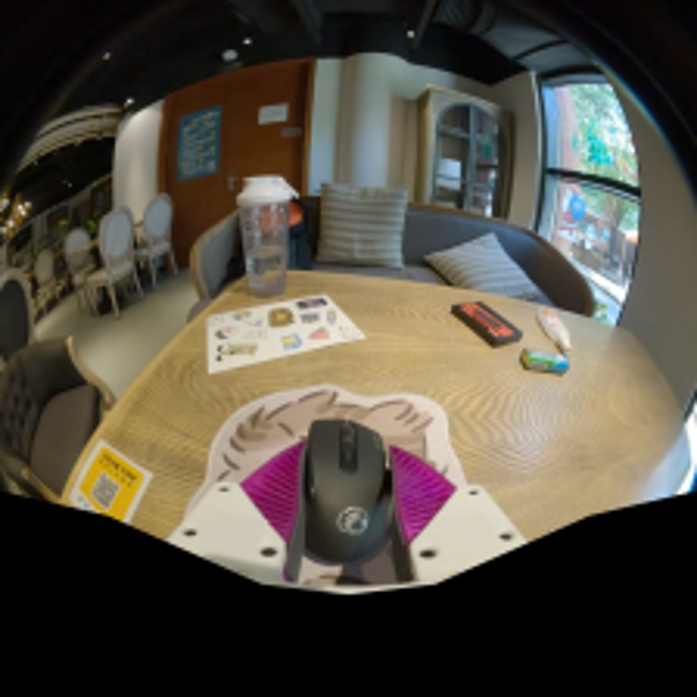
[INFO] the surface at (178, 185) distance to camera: 2.3 m
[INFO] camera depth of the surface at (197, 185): 2.4 m
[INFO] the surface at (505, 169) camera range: 1.8 m
